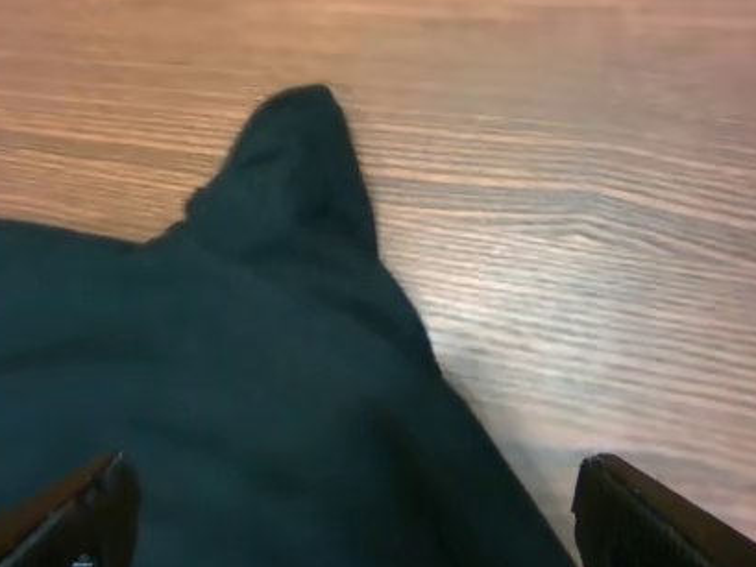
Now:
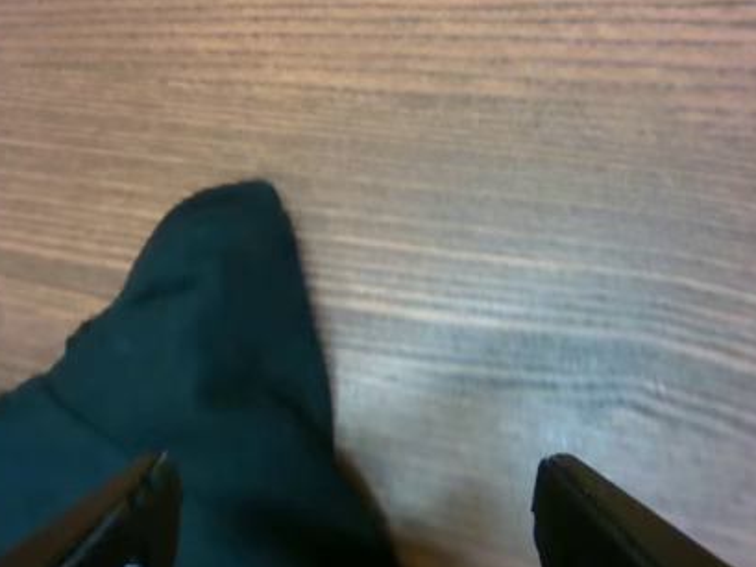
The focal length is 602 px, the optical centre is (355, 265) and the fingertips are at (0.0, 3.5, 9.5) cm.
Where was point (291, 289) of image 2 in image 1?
[347, 160]
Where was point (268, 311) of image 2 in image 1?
[330, 174]
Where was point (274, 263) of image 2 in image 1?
[335, 141]
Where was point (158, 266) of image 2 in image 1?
[251, 145]
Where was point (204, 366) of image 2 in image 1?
[295, 206]
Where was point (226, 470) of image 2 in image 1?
[310, 272]
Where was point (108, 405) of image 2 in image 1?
[223, 240]
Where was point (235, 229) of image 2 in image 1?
[306, 116]
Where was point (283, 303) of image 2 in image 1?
[343, 169]
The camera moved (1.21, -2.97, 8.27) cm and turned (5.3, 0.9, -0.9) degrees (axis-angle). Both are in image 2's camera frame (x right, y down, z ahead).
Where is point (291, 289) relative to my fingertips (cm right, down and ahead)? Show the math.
In image 1: (347, 160)
Lens distortion: small
With the camera's turn undone = (347, 160) rotated by (-5.3, -0.9, 0.9) degrees = (339, 216)
Disparity in y = 216 - 289 = -73 px
Pixels from centre = 216 - 265 = -49 px
Depth = (focal length * move down - pixels from centre * move ahead) / disparity = (602 * (-2.97) - (-49) * 8.27) / (-73) = (-1787.94 - (-405.23)) / (-73) = -1382.71 / (-73) = 18.9 cm
Right of the camera = (x - centre x) * depth / focal length = (291 - 355) * 18.9 / 602 = -2.0 cm
Down from the camera = (y - centre y) * depth / focal length = (289 - 265) * 18.9 / 602 = 0.8 cm
From the fingertips = (right, down, depth) - fingertips = (-2.0, 0.8, 18.9) - (0.0, 3.5, 9.5) = (-2.0, -2.7, 9.4) cm
Would closing now pinch that exact spot? no
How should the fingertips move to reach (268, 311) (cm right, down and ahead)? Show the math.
In image 1: (330, 174)
Lens distortion: small
With the camera's turn undone = (330, 174) rotated by (-5.3, -0.9, 0.9) degrees = (322, 230)
Disparity in y = 230 - 311 = -81 px
Pixels from centre = 230 - 265 = -35 px
Depth = (focal length * move down - pixels from centre * move ahead) / disparity = (602 * (-2.97) - (-35) * 8.27) / (-81) = (-1787.94 - (-289.45)) / (-81) = -1498.49 / (-81) = 18.5 cm
Right of the camera = (x - centre x) * depth / focal length = (268 - 355) * 18.5 / 602 = -2.7 cm
Down from the camera = (y - centre y) * depth / focal length = (311 - 265) * 18.5 / 602 = 1.4 cm
From the fingertips = (right, down, depth) - fingertips = (-2.7, 1.4, 18.5) - (0.0, 3.5, 9.5) = (-2.7, -2.1, 9.0) cm
Would closing now pinch that exact spot? no
